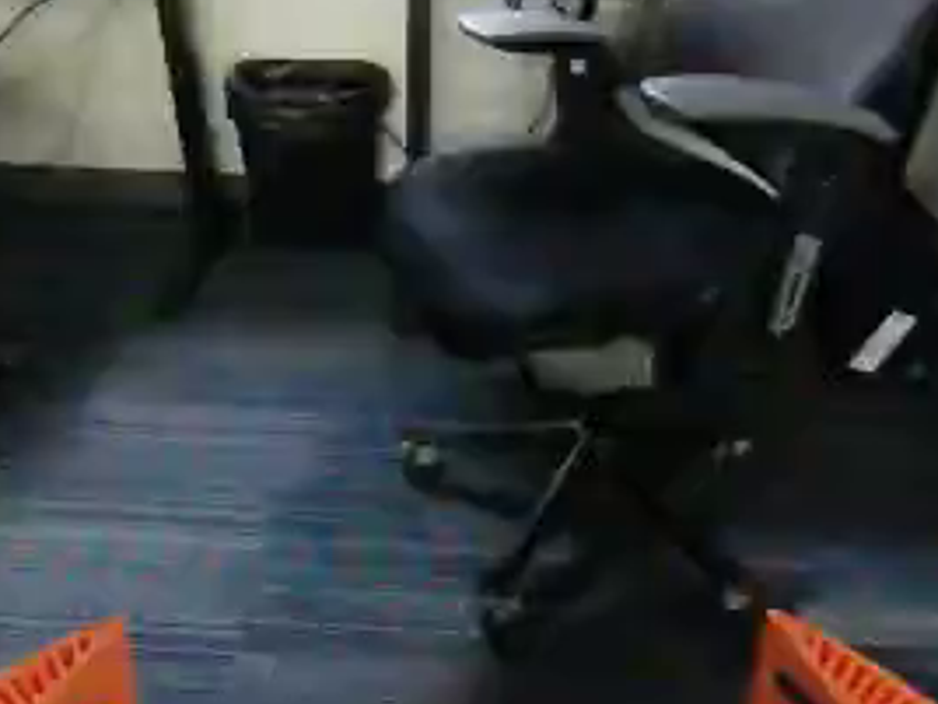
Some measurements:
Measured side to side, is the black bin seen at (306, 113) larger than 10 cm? Yes.
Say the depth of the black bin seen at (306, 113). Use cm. 194 cm.
